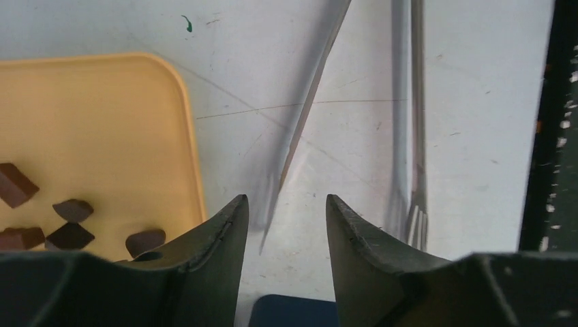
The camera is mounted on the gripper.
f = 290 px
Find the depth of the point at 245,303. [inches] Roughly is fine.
11 inches, roughly.
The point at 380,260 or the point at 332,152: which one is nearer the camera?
Going with the point at 380,260.
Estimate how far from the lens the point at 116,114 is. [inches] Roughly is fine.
It's 9 inches away.
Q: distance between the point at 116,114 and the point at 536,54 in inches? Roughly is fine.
Around 12 inches, point to point.
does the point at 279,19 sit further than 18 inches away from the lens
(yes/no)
No
